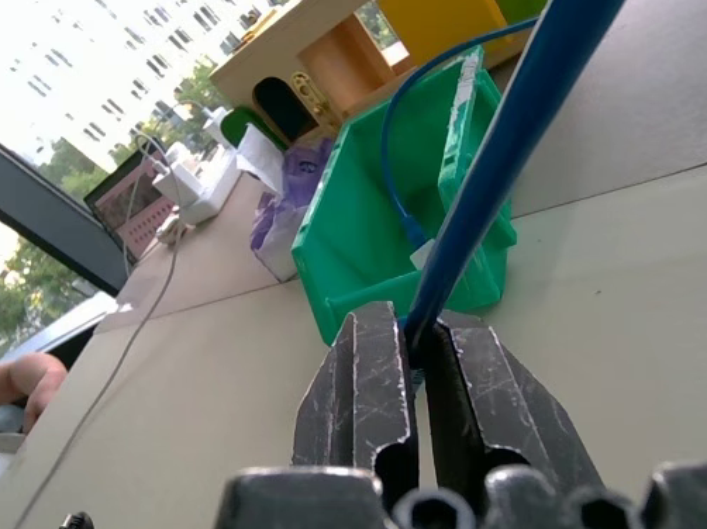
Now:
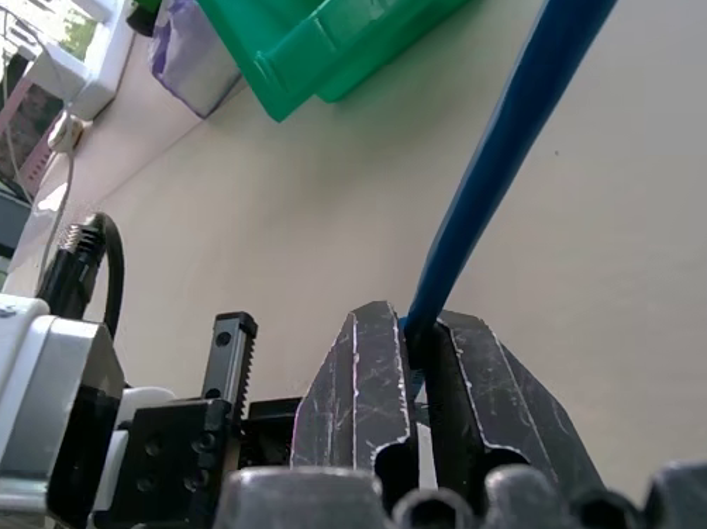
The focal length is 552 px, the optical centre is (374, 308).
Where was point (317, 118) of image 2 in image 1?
hidden
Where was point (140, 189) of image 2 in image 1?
[218, 315]
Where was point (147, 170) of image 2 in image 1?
[228, 301]
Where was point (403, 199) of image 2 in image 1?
hidden
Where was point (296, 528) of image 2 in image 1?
on the gripper
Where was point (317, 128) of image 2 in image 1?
hidden
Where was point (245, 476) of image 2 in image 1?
on the gripper
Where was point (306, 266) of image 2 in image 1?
hidden
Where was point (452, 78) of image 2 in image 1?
hidden
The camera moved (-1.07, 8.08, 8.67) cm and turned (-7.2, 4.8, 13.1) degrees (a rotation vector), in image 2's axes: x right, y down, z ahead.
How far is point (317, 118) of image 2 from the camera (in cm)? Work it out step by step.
Same point in image 1: hidden, so can't triangulate
Estimated depth ≈ 29.8 cm
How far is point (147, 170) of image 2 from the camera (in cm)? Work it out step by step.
Same point in image 1: (228, 301)
Lens distortion: small
With the camera's turn undone = (228, 301) rotated by (7.2, -4.8, -13.1) degrees = (171, 271)
Disparity in y = 271 - 170 = 101 px
Pixels from centre = 271 - 308 = -37 px
Depth = (focal length × move down - pixels from centre × move ahead) / disparity = (552 × 8.08 - (-37) × 8.67) / 101 = (4460.16 - (-320.79)) / 101 = 4780.95 / 101 = 47.3 cm
